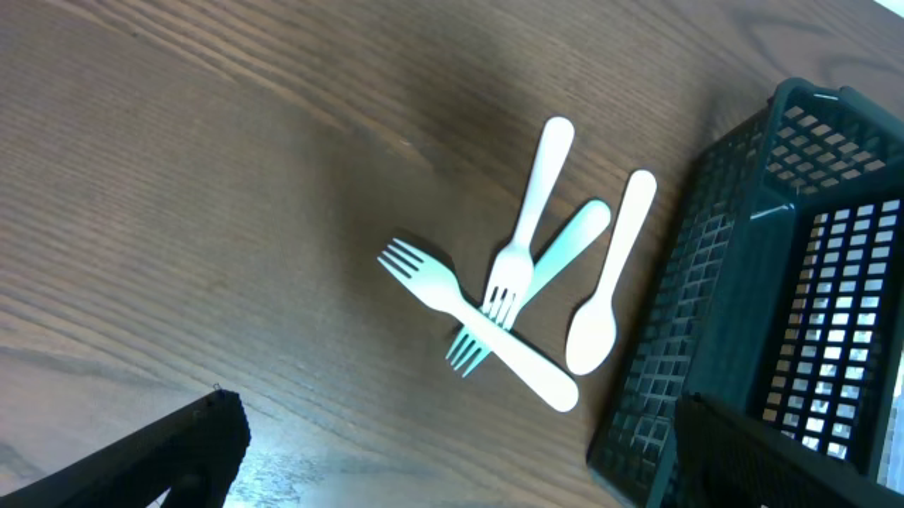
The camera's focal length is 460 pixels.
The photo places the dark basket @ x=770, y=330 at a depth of 0.341 m.
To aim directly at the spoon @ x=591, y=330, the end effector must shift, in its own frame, down.
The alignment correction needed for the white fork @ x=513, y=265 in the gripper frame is 0.038 m right and 0.066 m down.
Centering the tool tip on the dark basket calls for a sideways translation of 0.236 m right.
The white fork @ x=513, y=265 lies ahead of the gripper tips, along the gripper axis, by 0.194 m.
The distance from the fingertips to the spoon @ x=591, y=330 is 0.237 m.
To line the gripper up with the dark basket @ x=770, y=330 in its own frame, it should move 0.236 m right and 0.129 m down.
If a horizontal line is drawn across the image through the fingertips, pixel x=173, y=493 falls below it.
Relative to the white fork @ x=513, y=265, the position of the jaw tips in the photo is lower.
